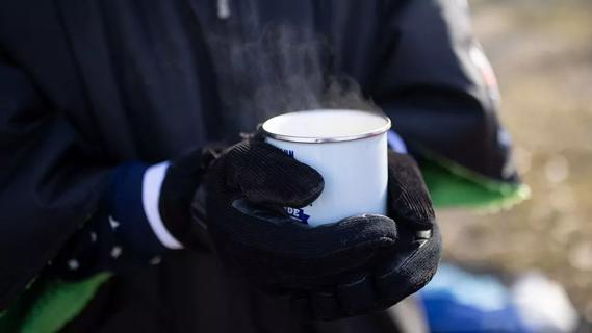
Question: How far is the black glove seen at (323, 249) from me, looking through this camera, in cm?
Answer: 73.6

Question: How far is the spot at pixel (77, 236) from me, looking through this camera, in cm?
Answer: 89.8

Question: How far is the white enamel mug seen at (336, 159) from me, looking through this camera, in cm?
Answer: 73.7

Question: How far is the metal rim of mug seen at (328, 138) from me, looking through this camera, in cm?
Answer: 73.0

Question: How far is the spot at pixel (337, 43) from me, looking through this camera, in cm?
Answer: 94.7

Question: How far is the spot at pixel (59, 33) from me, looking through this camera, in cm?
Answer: 87.5

